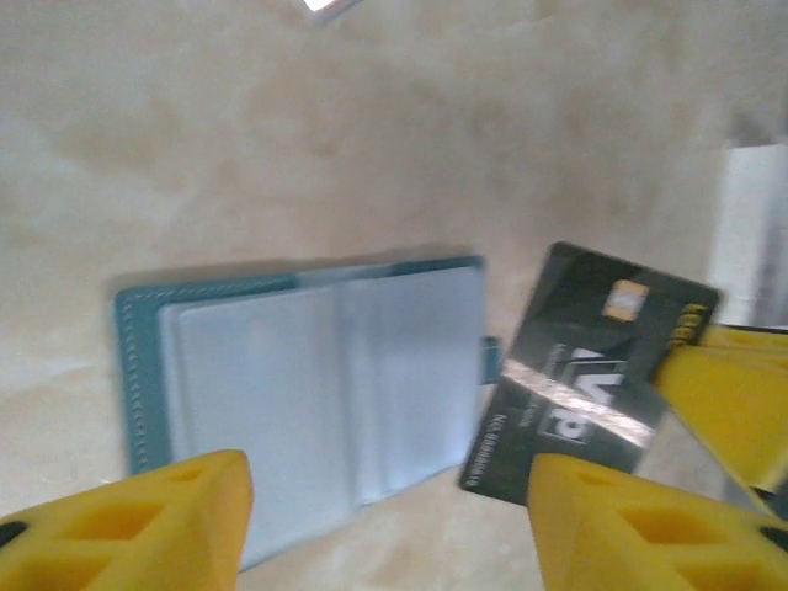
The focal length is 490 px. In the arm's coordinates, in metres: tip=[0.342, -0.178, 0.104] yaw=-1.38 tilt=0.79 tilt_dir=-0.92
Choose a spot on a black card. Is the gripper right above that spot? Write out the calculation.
Black card: pixel (591, 376)
Spot straight below the gripper: (219, 381)
Offset right in the image ≈ 0.081 m
Offset up in the image ≈ 0.005 m
Image right, in the arm's axes = (cos(yaw), sin(yaw)) = (cos(-1.38), sin(-1.38)) = (0.190, -0.982)
Image up, in the arm's axes = (-sin(yaw), cos(yaw)) = (0.982, 0.190)
Move = offset right * image right + offset up * image up = 0.081 * (0.190, -0.982) + 0.005 * (0.982, 0.190) = (0.020, -0.079) m
Goal = tip + move = (0.342, -0.178) + (0.020, -0.079) = (0.362, -0.257) m
Length of the move = sqrt(0.020^2 + (-0.079)^2) = 0.081 m
Lined up (within 0.02 m)? 0.081 >= 0.02, so no
